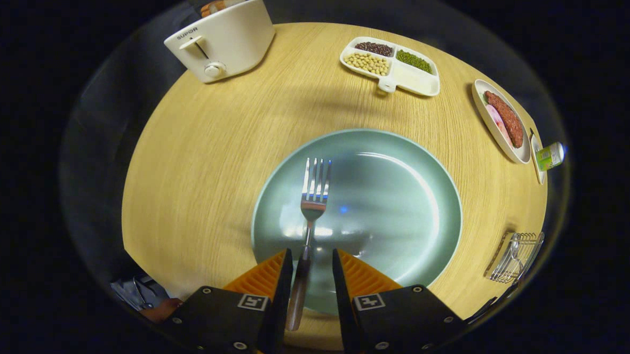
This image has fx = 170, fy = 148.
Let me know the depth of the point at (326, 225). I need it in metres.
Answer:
Approximately 0.165 metres
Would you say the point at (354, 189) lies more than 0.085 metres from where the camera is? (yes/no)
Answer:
Yes
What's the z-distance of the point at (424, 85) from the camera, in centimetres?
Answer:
Approximately 19.2 centimetres
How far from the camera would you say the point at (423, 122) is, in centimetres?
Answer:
Approximately 19.0 centimetres
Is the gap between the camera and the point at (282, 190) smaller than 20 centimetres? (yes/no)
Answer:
Yes
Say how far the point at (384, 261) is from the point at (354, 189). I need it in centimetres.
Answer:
Approximately 9.4 centimetres
